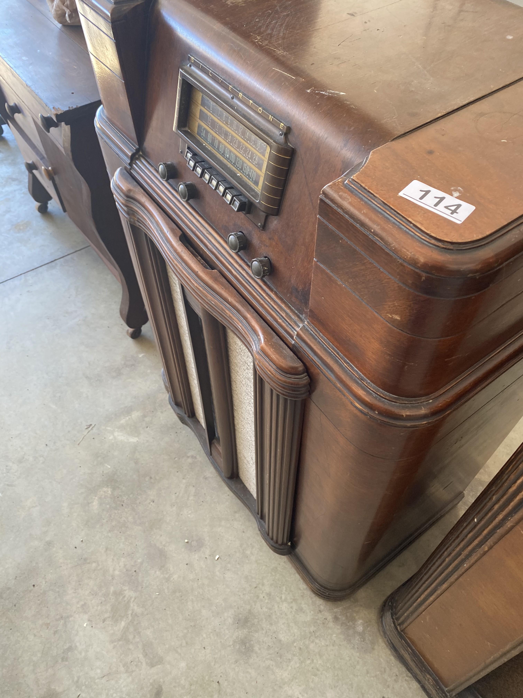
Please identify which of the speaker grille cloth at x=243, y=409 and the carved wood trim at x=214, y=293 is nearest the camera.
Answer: The carved wood trim
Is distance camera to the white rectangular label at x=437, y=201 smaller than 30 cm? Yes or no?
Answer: No
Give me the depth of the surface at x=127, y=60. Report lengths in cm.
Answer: 115.4 cm
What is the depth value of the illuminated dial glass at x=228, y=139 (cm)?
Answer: 103.8 cm
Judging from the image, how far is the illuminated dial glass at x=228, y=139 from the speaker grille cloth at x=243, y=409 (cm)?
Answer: 55.7 cm
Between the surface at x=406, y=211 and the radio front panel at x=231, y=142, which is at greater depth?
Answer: The radio front panel at x=231, y=142
